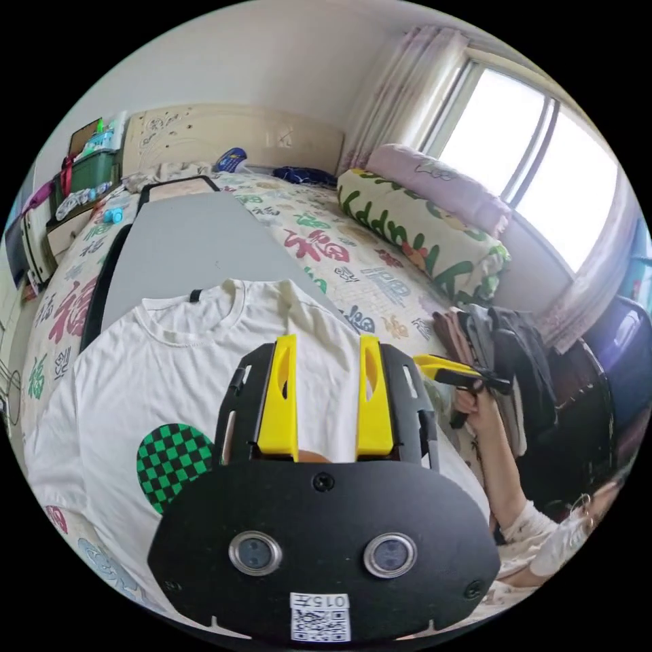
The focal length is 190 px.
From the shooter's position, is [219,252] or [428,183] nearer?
[219,252]

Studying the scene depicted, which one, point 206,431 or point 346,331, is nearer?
point 206,431

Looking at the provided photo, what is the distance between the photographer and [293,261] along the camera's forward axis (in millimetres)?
851

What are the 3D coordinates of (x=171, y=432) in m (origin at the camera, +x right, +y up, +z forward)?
(-0.356, -0.227, 0.302)

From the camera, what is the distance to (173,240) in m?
0.705

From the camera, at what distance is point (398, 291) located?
102.8 cm

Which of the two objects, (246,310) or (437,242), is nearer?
(246,310)

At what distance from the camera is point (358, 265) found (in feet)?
3.460

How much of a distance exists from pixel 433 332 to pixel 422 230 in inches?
33.89

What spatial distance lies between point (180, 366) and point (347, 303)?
64.0 cm

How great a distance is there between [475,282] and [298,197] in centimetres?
183.8

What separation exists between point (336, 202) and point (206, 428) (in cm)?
250.8

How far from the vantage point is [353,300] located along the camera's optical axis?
81.8cm

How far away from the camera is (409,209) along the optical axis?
1283mm

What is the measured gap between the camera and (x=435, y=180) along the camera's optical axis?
1154mm

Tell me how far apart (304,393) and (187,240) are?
935 millimetres

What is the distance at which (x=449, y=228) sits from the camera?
110.7 cm

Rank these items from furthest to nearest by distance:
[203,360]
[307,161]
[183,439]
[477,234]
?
[307,161], [477,234], [203,360], [183,439]

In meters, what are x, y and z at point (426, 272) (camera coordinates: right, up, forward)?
(0.768, 0.471, 1.356)

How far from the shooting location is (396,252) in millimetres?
1494

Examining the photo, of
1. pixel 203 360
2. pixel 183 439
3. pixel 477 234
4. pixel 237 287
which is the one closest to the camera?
pixel 183 439

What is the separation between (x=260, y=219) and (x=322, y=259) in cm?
59.3

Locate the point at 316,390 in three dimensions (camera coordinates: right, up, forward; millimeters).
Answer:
(-34, -155, 487)
